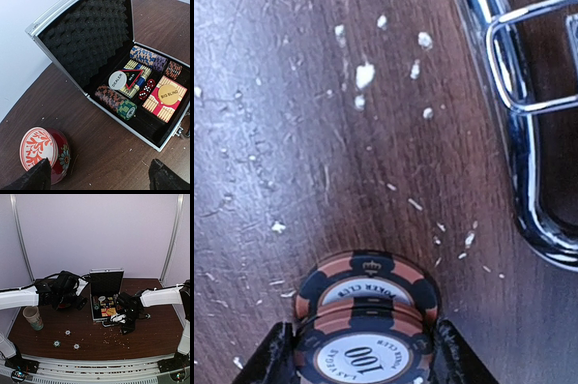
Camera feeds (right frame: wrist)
Own-frame vertical gripper shift toward the case handle located at (519, 111) ... up
fingertips → the orange-and-black chip located at (364, 350) ... 2 cm
